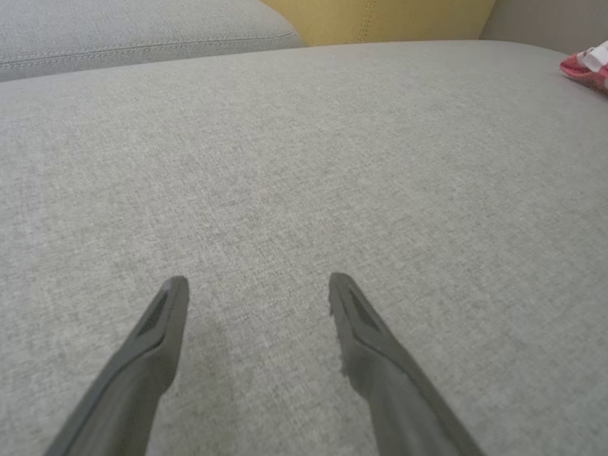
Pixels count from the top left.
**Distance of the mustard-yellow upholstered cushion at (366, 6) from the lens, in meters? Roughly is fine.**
Around 0.53 m.

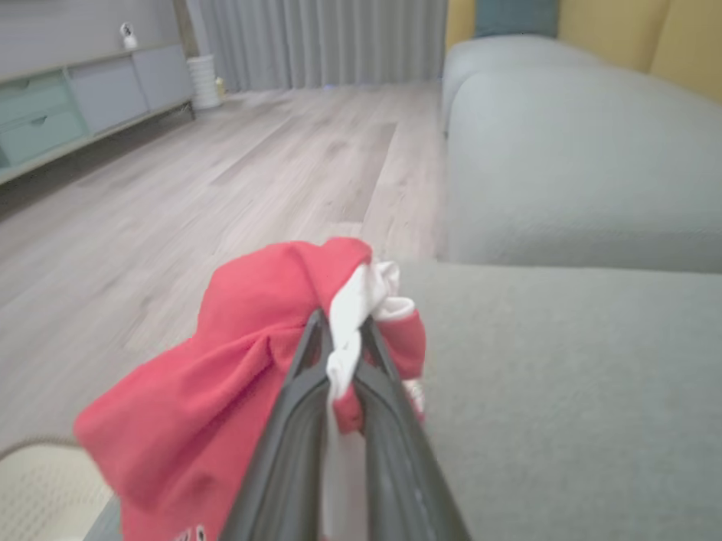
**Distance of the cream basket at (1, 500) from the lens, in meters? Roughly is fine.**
Around 0.43 m.

